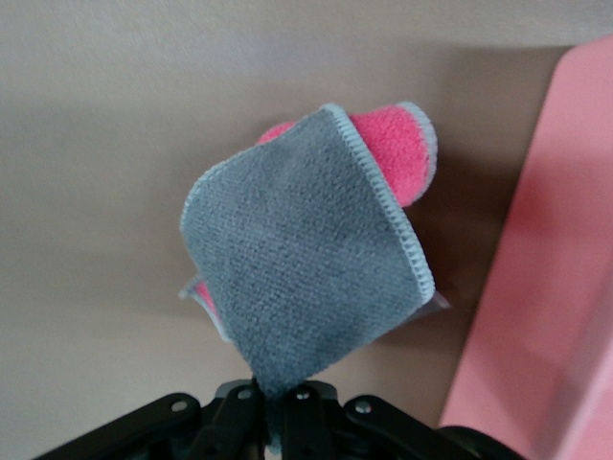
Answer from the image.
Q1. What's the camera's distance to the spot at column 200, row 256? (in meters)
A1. around 0.116 m

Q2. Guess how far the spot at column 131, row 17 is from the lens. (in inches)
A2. around 7.1 in

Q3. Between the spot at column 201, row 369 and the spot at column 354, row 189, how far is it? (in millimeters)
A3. around 198 mm

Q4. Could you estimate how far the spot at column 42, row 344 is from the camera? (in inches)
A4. around 9.9 in

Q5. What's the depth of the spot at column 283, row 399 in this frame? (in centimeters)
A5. around 11.8 cm

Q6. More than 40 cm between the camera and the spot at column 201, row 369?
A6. no

